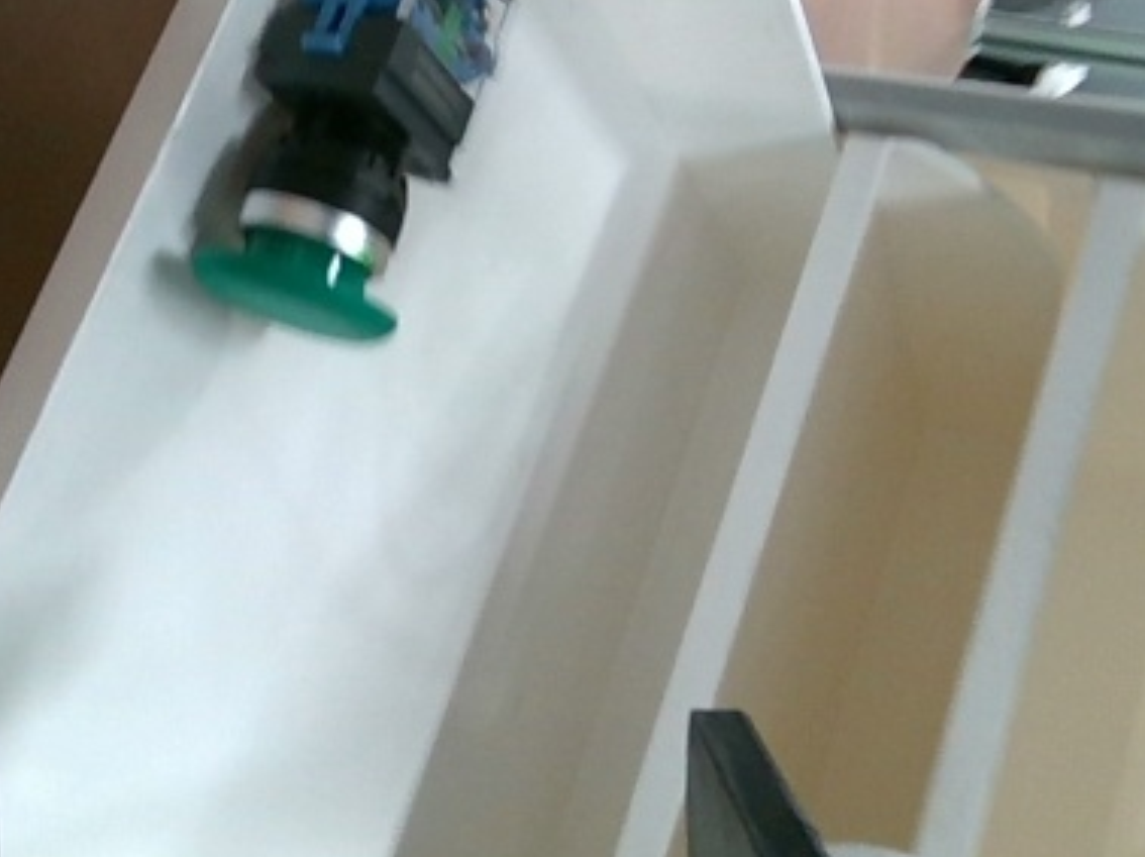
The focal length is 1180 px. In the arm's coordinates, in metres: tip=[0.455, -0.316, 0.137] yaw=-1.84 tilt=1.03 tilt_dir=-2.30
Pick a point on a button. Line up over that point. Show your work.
Button: at (346, 119)
Where the gripper would land: (6, 560)
Offset right in the picture ≈ 0.071 m
Offset up in the picture ≈ 0.061 m
Picture right, in the arm's axes = (cos(yaw), sin(yaw)) = (cos(-1.84), sin(-1.84)) = (-0.266, -0.964)
Picture up, in the arm's axes = (-sin(yaw), cos(yaw)) = (0.964, -0.266)
Move = offset right * picture right + offset up * picture up = 0.071 * (-0.266, -0.964) + 0.061 * (0.964, -0.266) = (0.040, -0.085) m
Goal = tip + move = (0.455, -0.316) + (0.040, -0.085) = (0.495, -0.401) m
Length of the move = sqrt(0.040^2 + (-0.085)^2) = 0.094 m
Lined up before the move (within 0.02 m)? 0.094 >= 0.02, so no
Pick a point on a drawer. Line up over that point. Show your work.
Drawer: at (352, 558)
Where the gripper would land: (6, 560)
Offset right in the picture ≈ 0.087 m
Offset up in the picture ≈ -0.058 m
Picture right, in the arm's axes = (cos(yaw), sin(yaw)) = (cos(-1.84), sin(-1.84)) = (-0.266, -0.964)
Picture up, in the arm's axes = (-sin(yaw), cos(yaw)) = (0.964, -0.266)
Move = offset right * picture right + offset up * picture up = 0.087 * (-0.266, -0.964) + (-0.058) * (0.964, -0.266) = (-0.079, -0.068) m
Goal = tip + move = (0.455, -0.316) + (-0.079, -0.068) = (0.376, -0.384) m
Length of the move = sqrt((-0.079)^2 + (-0.068)^2) = 0.104 m
Lined up before the move (within 0.02 m)? 0.104 >= 0.02, so no
